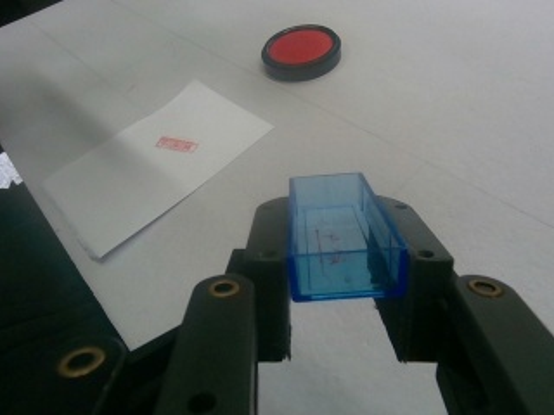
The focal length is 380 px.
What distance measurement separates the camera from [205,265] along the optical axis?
221 millimetres

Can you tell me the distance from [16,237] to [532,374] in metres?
0.321

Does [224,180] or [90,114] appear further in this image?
[90,114]

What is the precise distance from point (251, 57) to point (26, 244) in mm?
236

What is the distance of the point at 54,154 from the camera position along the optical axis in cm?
31.5

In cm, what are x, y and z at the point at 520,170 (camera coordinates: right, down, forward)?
(14.5, -2.2, 21.6)

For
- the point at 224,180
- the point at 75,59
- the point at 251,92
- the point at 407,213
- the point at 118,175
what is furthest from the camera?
the point at 75,59

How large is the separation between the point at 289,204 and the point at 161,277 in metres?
0.134

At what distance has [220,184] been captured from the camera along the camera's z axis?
258mm

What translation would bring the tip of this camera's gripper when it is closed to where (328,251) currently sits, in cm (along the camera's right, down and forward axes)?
(-0.4, 0.3, -3.1)

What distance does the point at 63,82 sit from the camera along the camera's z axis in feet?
1.267

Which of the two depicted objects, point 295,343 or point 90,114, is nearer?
point 295,343

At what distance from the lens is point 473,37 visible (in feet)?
0.993

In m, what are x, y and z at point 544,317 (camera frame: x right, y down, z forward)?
(0.123, 0.051, 0.166)

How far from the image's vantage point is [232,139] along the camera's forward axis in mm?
284

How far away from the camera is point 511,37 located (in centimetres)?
29.4

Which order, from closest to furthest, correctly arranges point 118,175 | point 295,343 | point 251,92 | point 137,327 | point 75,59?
point 295,343, point 137,327, point 118,175, point 251,92, point 75,59

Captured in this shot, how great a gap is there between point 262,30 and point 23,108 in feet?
0.792

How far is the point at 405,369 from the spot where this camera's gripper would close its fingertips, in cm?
9.6

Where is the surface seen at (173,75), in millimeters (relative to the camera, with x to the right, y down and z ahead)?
(-95, -123, 355)

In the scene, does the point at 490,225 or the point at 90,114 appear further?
the point at 90,114

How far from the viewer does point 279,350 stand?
0.079m

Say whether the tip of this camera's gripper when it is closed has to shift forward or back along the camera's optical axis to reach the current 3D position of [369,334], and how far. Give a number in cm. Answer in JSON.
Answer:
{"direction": "forward", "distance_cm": 6.6}

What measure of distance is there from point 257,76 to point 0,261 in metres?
0.236

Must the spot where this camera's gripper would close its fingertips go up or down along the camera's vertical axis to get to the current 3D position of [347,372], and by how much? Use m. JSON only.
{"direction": "down", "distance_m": 0.069}

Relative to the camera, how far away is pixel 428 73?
0.286 meters

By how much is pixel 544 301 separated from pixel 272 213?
14.9 centimetres
